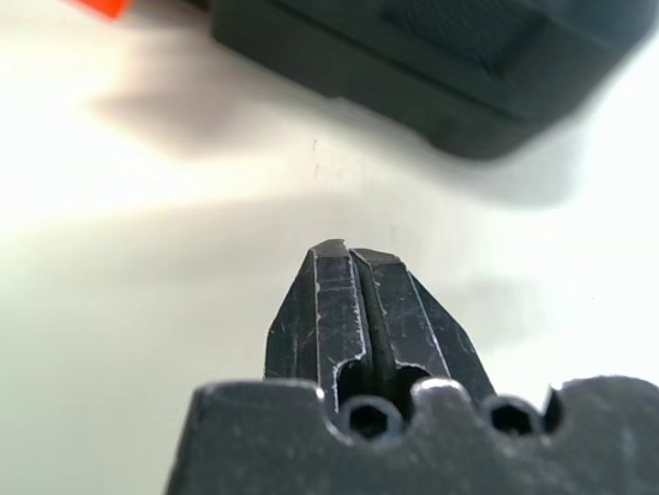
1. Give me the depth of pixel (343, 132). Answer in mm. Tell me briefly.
It's about 155 mm away.
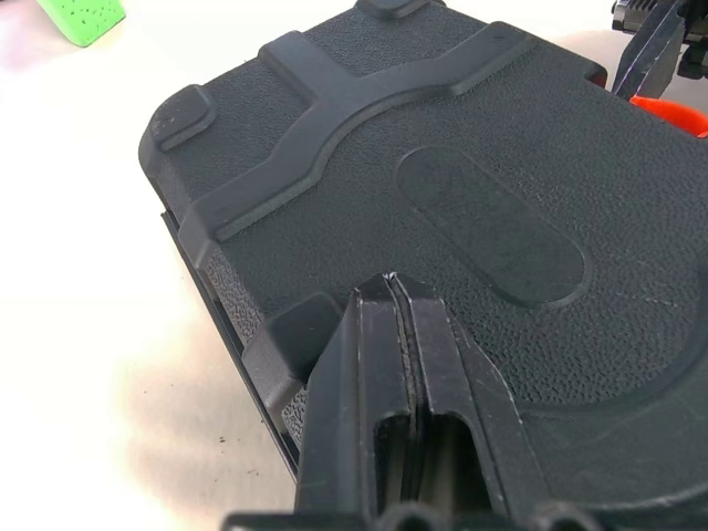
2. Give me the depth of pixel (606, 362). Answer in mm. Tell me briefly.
It's about 92 mm away.
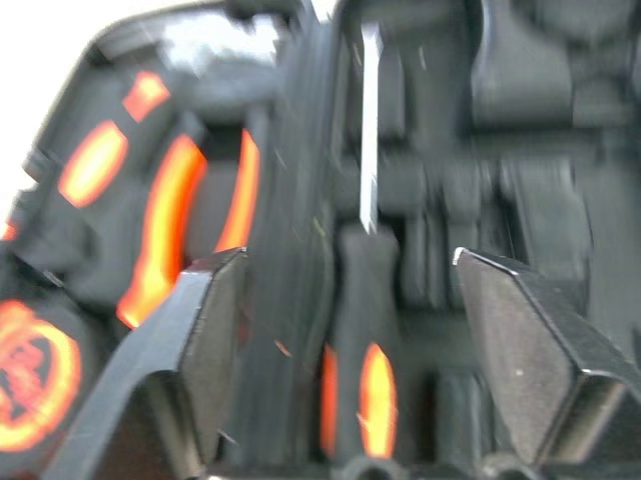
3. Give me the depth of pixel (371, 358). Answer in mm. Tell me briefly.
It's about 116 mm away.
